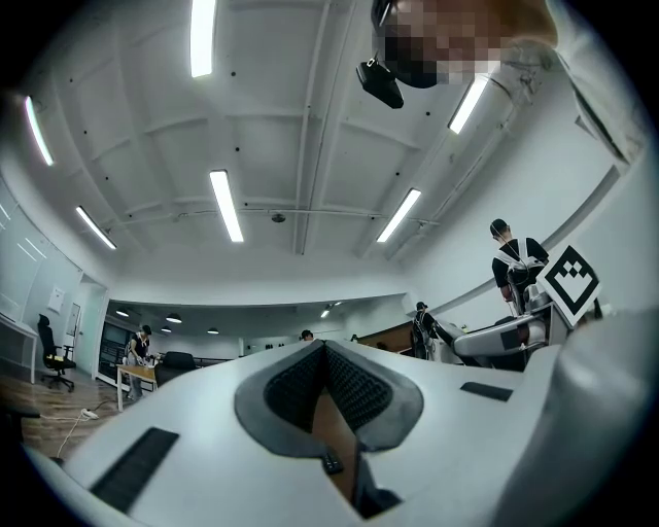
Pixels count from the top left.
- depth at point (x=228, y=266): 132.3 inches
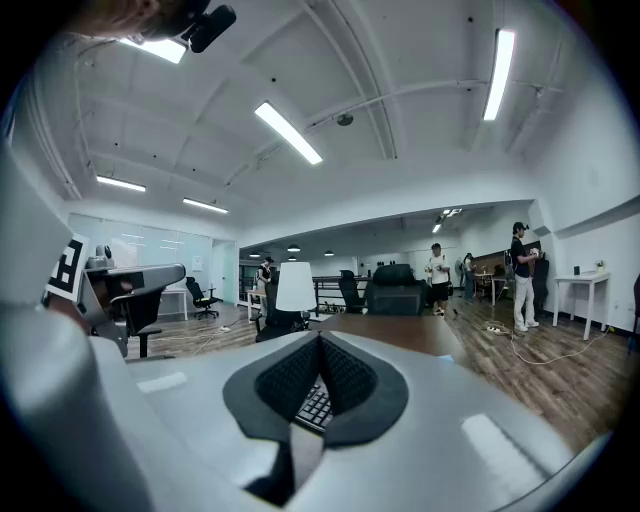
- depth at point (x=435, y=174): 91.4 inches
